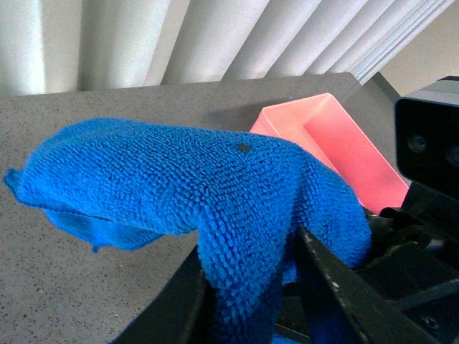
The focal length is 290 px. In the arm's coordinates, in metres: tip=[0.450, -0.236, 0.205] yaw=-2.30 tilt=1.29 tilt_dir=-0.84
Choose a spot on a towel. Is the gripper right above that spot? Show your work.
Towel: pixel (118, 183)
Spot straight below the gripper: (254, 236)
Error right in the image ≈ -0.049 m
Error up in the image ≈ 0.006 m
Image right, in the arm's axes = (cos(yaw), sin(yaw)) = (cos(-2.30), sin(-2.30)) = (-0.666, -0.746)
Image up, in the arm's axes = (-sin(yaw), cos(yaw)) = (0.746, -0.666)
Move = error right · image right + error up · image up = -0.049 · (-0.666, -0.746) + 0.006 · (0.746, -0.666) = (0.037, 0.033) m
New position = tip + move = (0.450, -0.236) + (0.037, 0.033) = (0.487, -0.203) m
Length of the move = √(0.037² + 0.033²) = 0.050 m
Lined up (within 0.02 m)? 0.050 ≥ 0.02, so no
